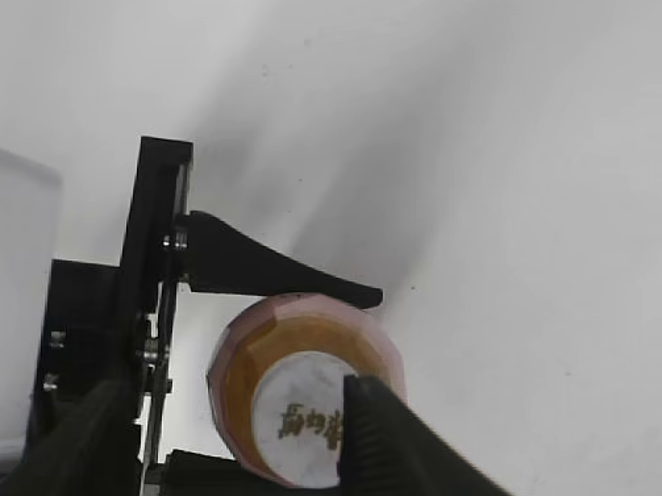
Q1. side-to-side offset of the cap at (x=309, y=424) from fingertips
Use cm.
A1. 1.6 cm to the right

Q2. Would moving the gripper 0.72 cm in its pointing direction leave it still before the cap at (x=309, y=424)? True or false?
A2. true

